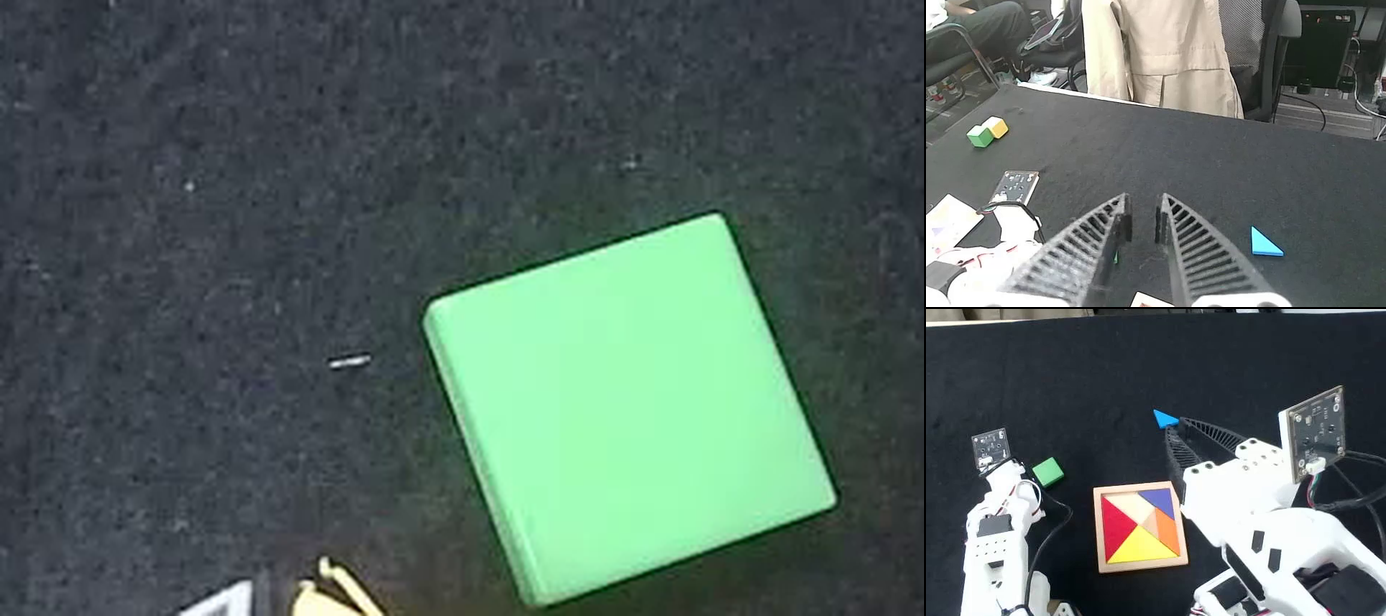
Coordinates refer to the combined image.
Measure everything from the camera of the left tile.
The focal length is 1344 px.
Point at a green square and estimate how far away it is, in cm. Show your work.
Location: (629, 404)
Edge pixels: (471, 460), (779, 354)
Size in the image = sqrt((779 - 471)**2 + (460 - 354)**2) = 326 px
True size ~ 3.5 cm
Distance from the camera = focal length * true size / size in the image = 1344 * 3.5 / 326 = 14.4 cm
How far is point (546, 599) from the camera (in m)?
0.14
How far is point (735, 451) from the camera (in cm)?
14.5
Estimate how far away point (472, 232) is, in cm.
15.6
